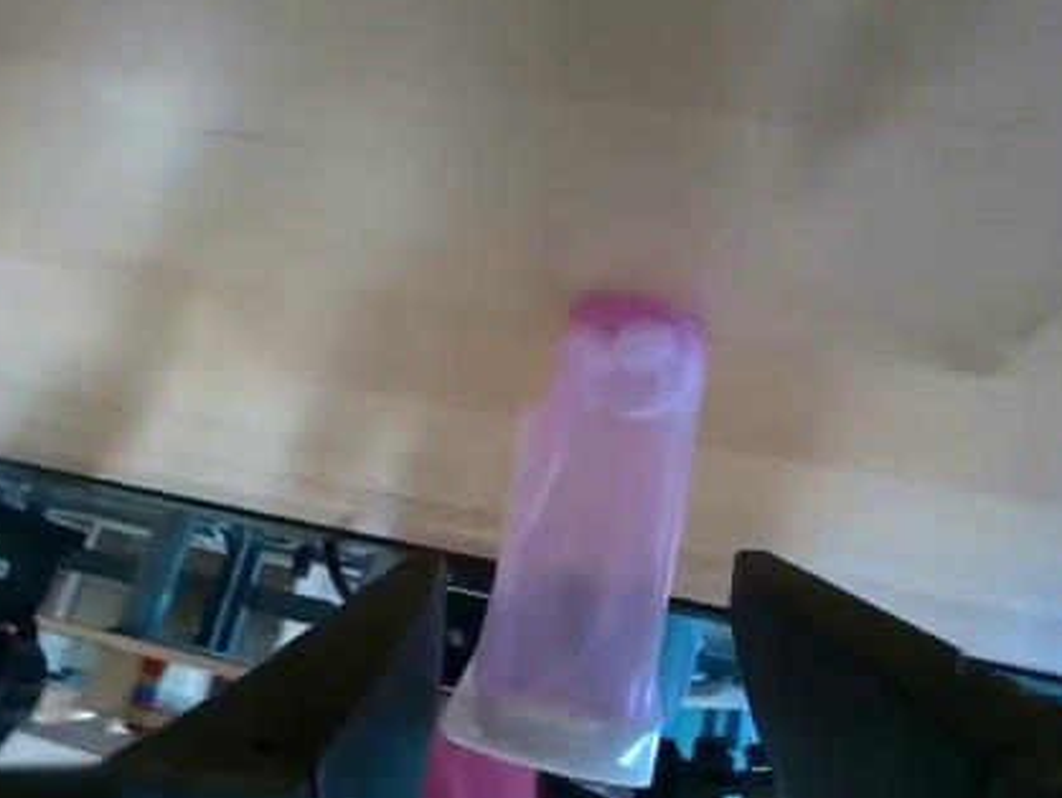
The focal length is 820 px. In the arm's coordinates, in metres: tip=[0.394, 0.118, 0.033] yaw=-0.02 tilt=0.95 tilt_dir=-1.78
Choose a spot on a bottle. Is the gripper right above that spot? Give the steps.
Bottle: at (593, 529)
Going straight down, the gripper lands at: (603, 576)
Gap right in the image ≈ -0.003 m
Gap up in the image ≈ -0.003 m
Image right, in the arm's axes = (cos(yaw), sin(yaw)) = (cos(-0.02), sin(-0.02)) = (1.000, -0.020)
Image up, in the arm's axes = (-sin(yaw), cos(yaw)) = (0.020, 1.000)
Move = gap right · image right + gap up · image up = -0.003 · (1.000, -0.020) + (-0.003) · (0.020, 1.000) = (-0.003, -0.003) m
Target = tip + move = (0.394, 0.118) + (-0.003, -0.003) = (0.391, 0.115) m
Length of the move = √((-0.003)² + (-0.003)²) = 0.004 m
Lined up (within 0.02 m)? 0.004 < 0.02, so yes
